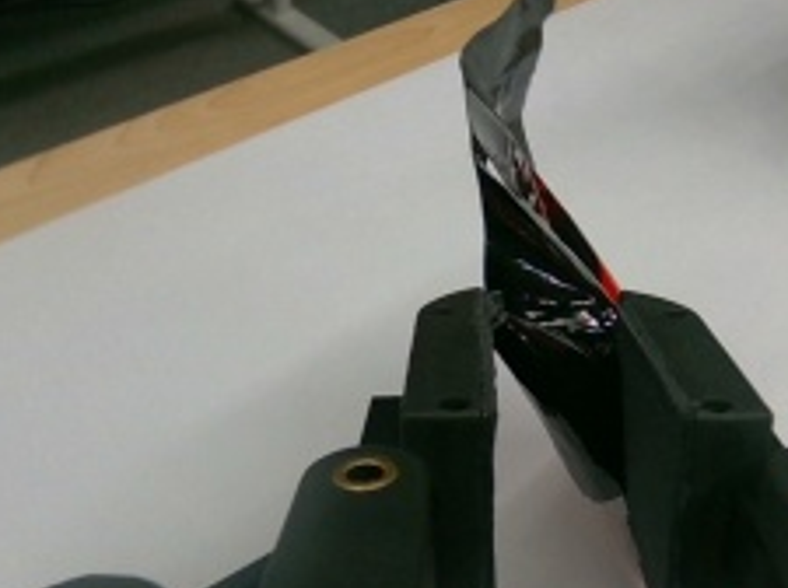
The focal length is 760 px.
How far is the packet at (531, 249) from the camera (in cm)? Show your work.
Actual span ≈ 1.7 cm
Edges: (483, 258), (583, 240)
Apparent span = sqrt((583 - 483)^2 + (258 - 240)^2) = 102 px
Distance from the camera = focal length * actual span / apparent span = 760 * 1.7 / 102 = 12.7 cm
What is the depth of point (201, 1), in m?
1.759
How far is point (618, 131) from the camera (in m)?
0.343
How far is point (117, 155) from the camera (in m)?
0.327
